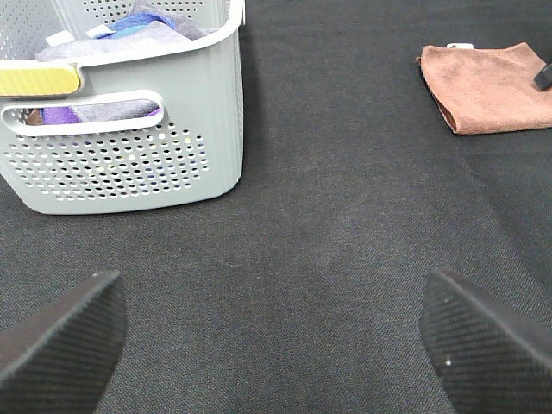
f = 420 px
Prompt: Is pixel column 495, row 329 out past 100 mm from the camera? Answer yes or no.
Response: no

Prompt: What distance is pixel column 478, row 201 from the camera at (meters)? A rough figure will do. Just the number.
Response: 0.43

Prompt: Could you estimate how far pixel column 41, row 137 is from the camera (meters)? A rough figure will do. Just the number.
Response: 0.33

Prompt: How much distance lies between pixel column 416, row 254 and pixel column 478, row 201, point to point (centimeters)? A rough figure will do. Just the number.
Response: 10

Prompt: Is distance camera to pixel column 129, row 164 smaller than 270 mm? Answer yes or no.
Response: no

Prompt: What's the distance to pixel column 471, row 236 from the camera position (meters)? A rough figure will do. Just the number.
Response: 0.41

